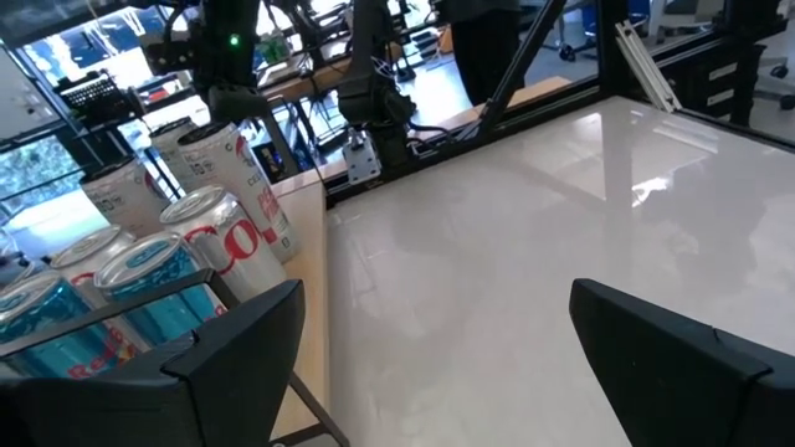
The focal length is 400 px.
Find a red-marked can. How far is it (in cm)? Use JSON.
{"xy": [208, 217], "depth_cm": 31.2}
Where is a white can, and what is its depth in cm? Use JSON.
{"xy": [164, 137], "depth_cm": 38.9}
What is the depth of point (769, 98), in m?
1.70
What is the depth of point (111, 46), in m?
3.20
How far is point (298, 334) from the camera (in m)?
0.10
